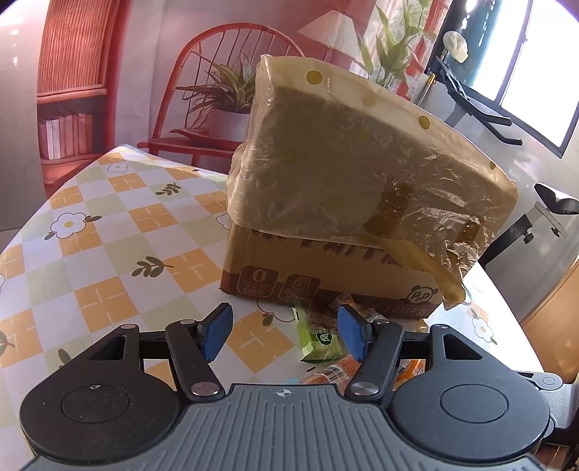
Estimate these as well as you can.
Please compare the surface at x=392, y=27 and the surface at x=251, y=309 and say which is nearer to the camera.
surface at x=251, y=309
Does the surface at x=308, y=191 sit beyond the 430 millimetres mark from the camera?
no
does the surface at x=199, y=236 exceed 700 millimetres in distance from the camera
no
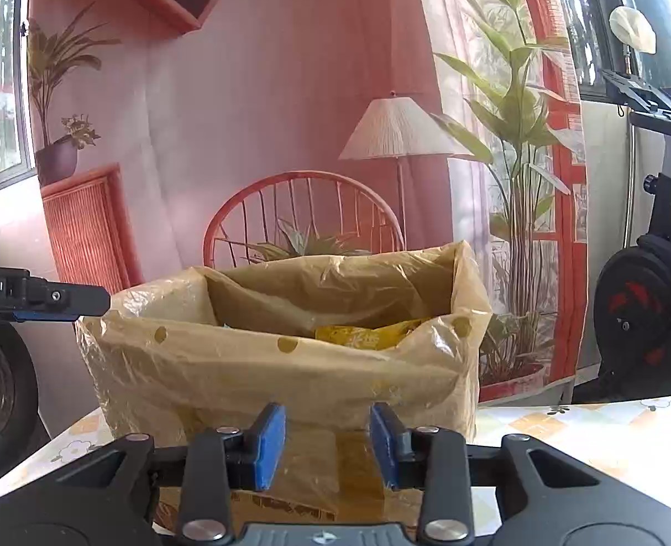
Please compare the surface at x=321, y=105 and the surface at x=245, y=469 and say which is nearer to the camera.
surface at x=245, y=469
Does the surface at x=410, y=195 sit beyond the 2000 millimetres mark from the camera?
no
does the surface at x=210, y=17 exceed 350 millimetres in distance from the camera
yes
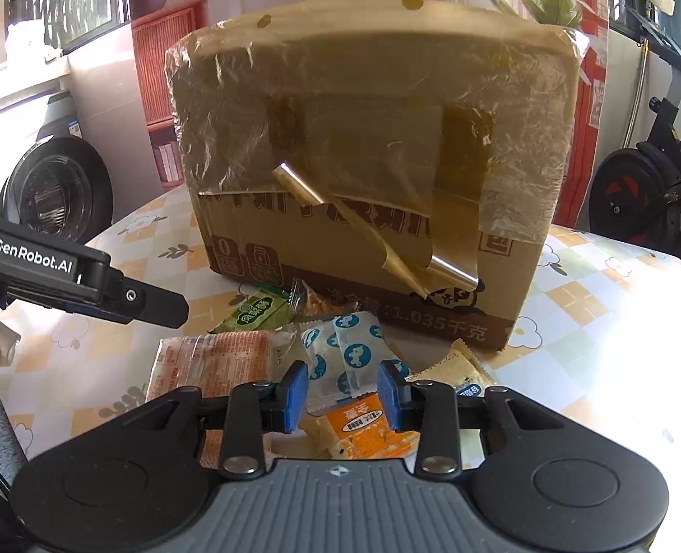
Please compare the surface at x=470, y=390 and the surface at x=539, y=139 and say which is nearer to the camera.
surface at x=539, y=139
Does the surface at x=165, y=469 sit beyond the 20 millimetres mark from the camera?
yes
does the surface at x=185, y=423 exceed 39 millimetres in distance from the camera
yes
